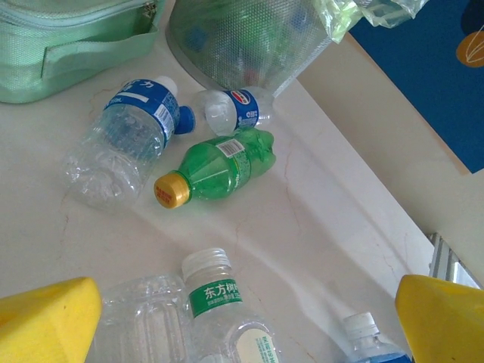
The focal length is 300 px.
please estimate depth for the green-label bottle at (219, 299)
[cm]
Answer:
Its depth is about 22.3 centimetres.
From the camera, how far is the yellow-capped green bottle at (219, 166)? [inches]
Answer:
Somewhere near 11.1 inches.
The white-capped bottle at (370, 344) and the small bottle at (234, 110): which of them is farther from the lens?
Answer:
The small bottle is the more distant one.
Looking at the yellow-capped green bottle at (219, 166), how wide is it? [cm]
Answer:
Approximately 5.9 centimetres.
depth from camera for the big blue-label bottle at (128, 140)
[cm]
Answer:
23.2 centimetres.
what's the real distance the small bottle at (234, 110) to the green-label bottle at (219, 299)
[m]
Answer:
It's about 0.219 metres.
